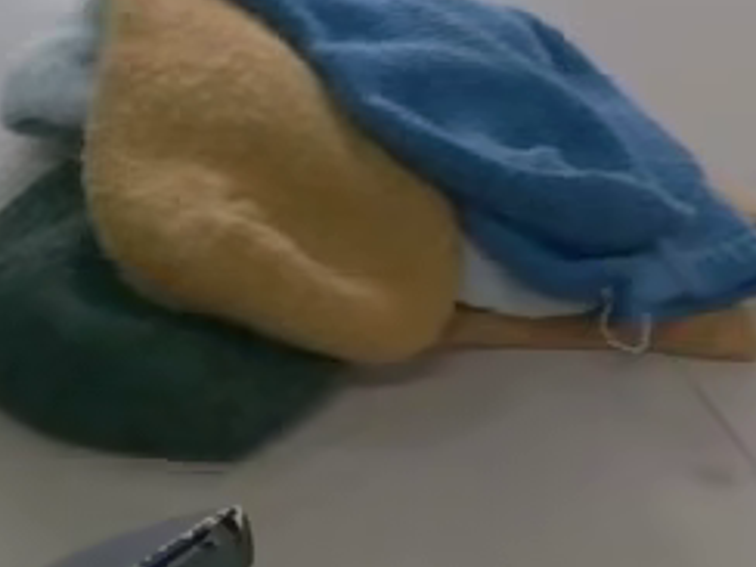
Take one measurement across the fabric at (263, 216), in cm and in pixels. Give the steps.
Physical span ≈ 8.9 cm
Edge pixels: (99, 58), (407, 355)
Apparent span = √((407 - 99)² + (355 - 58)²) = 428 px
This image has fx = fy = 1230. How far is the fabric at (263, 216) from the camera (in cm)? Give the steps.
Distance from the camera = focal length × physical span / apparent span = 1230 × 8.9 / 428 = 25.6 cm
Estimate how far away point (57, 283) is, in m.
0.219
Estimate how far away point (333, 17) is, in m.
0.309
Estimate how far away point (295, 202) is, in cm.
25.4
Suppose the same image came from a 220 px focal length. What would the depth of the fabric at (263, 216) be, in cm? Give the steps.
Distance from the camera = focal length × physical span / apparent span = 220 × 8.9 / 428 = 4.6 cm
